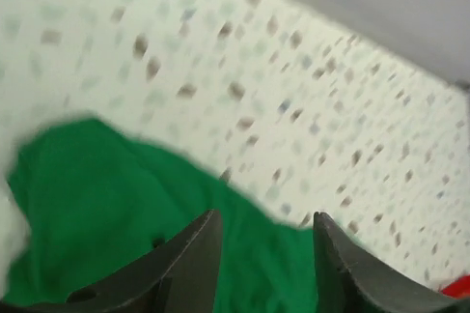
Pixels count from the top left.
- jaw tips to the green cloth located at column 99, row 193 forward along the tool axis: 90 mm
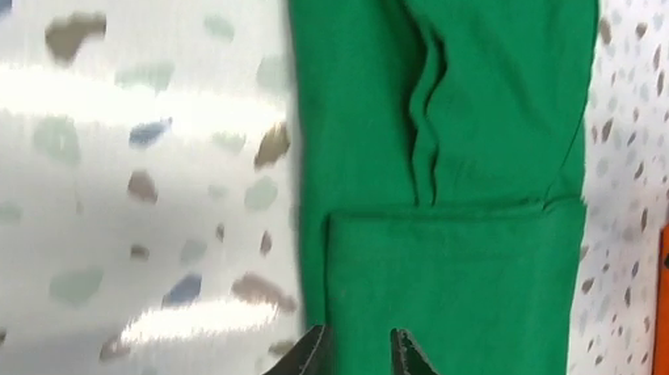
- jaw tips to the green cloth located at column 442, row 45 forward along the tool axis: 147 mm
